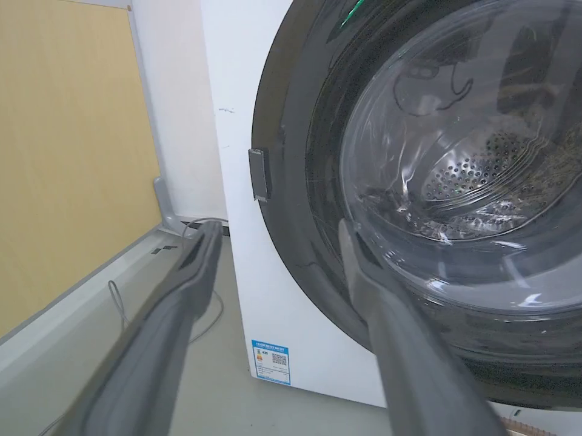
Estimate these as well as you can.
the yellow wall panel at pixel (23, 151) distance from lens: 61.9 cm
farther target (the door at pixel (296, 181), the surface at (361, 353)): the surface at (361, 353)
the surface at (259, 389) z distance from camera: 59.4 cm
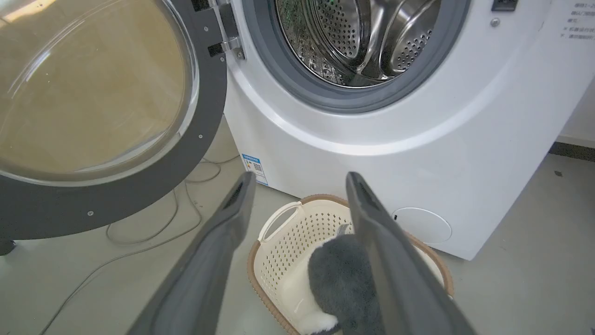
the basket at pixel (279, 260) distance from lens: 47.9 cm
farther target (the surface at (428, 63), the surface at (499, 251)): the surface at (499, 251)
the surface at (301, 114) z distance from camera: 47.7 cm
